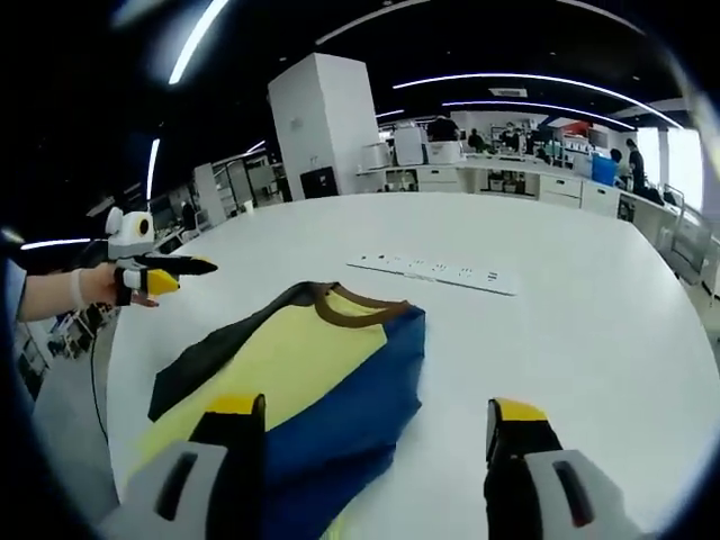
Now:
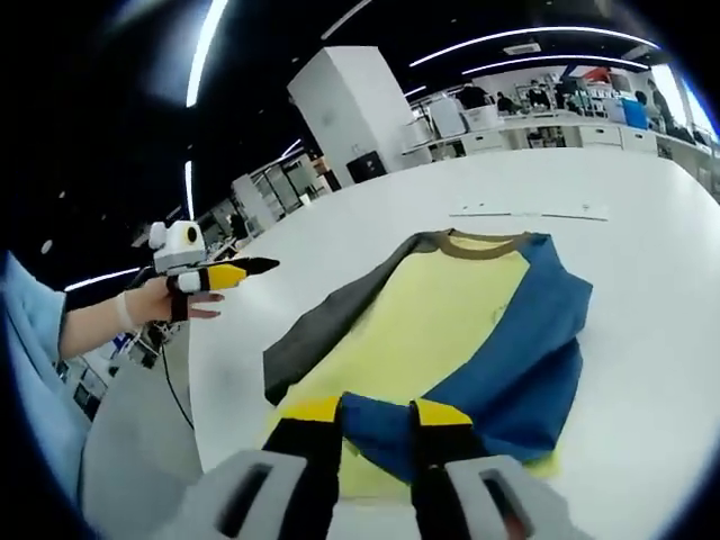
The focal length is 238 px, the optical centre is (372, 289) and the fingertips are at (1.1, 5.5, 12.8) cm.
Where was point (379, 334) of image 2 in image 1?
[227, 386]
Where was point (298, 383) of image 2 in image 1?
[165, 413]
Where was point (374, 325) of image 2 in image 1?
[227, 376]
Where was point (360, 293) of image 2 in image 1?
[231, 338]
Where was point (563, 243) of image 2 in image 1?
[441, 318]
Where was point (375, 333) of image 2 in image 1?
[224, 384]
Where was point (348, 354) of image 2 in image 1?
[201, 399]
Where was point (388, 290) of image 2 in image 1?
[250, 343]
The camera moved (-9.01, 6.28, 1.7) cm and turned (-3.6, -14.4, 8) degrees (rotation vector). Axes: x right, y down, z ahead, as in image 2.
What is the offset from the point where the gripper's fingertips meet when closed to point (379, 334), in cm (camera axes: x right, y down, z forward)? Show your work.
Same point in image 1: (227, 386)
Lens distortion: too large to triangulate
Depth by eye ≈ 22.1 cm
Right of the camera = (x - centre x) × depth / focal length = (379 - 372) × 22.1 / 238 = 0.7 cm
Down from the camera = (y - centre y) × depth / focal length = (334 - 289) × 22.1 / 238 = 4.2 cm
Offset = (right, down, depth) - fingertips = (0.7, 4.2, 22.1) - (1.1, 5.5, 12.8) = (-0.4, -1.3, 9.3) cm
Would closing now pinch that exact spot? no
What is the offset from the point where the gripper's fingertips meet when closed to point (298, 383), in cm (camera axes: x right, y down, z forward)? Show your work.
Same point in image 1: (165, 413)
Lens distortion: too large to triangulate
Depth by eye ≈ 20.6 cm
Right of the camera ≈ -7.1 cm
Down from the camera ≈ 8.9 cm
Offset = (right, down, depth) - fingertips = (-7.1, 8.9, 20.6) - (1.1, 5.5, 12.8) = (-8.2, 3.4, 7.8) cm
Would closing now pinch that exact spot? no
